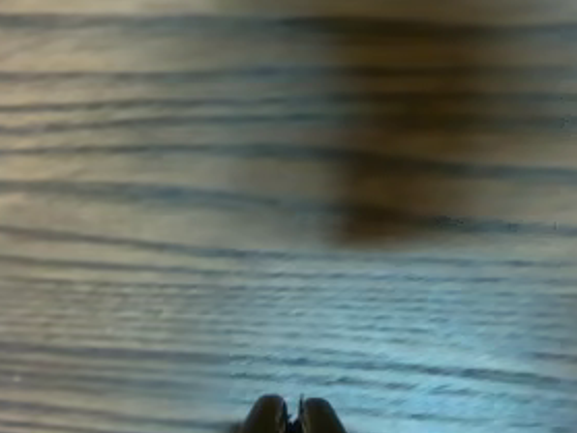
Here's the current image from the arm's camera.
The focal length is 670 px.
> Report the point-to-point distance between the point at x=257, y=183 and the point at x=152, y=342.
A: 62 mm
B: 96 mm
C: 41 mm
C
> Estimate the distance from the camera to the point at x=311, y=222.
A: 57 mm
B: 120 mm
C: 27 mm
B
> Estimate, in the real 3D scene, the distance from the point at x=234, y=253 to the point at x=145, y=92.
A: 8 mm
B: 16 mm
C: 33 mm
C
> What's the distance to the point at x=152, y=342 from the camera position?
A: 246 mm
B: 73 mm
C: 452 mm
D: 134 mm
D
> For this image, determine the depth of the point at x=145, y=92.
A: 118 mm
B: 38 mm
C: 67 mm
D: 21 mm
A
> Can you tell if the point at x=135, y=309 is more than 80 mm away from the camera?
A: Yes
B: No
A
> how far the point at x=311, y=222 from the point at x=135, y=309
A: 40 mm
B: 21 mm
A
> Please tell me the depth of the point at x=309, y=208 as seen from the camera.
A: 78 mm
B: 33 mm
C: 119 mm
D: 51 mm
C
